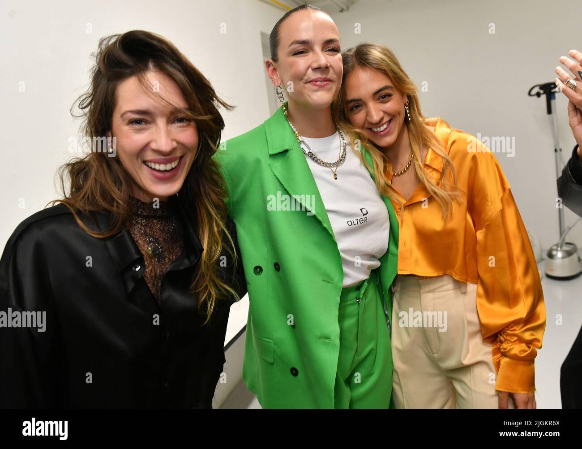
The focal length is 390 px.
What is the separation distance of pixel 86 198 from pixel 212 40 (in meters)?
1.96

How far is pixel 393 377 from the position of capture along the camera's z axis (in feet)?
4.61

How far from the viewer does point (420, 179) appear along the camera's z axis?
1.28m

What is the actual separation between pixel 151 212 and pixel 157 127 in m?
0.23

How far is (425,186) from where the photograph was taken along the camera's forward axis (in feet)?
4.16

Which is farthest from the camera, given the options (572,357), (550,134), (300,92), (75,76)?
(550,134)

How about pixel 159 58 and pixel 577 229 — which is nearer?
pixel 159 58

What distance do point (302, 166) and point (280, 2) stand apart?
8.35 feet

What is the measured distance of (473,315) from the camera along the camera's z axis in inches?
51.6

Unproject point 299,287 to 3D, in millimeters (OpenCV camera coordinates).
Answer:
(25, 189, 1193)

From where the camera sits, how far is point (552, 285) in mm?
3502

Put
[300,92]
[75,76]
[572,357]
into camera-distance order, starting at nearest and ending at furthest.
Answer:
1. [572,357]
2. [300,92]
3. [75,76]

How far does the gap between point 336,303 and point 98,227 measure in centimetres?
69

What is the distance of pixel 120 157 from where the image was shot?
3.09ft

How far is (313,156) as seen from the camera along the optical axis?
4.29 feet

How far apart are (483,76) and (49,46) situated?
3.87 metres

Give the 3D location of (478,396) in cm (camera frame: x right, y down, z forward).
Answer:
(61, 56, 127)

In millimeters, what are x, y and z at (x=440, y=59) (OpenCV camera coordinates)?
(1536, -1697, 4047)

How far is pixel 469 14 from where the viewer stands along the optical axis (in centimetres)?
388

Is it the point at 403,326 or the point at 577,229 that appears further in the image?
the point at 577,229

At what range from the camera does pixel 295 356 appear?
1280 millimetres

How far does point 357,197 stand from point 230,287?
50 centimetres
